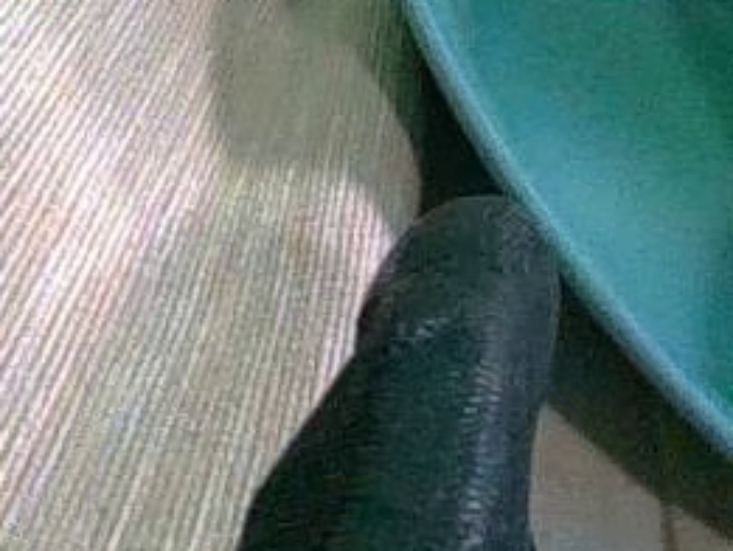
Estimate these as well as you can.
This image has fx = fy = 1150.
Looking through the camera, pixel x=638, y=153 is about 234 mm away.
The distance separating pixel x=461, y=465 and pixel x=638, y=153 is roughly 178 mm.
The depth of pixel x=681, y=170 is 241 mm.
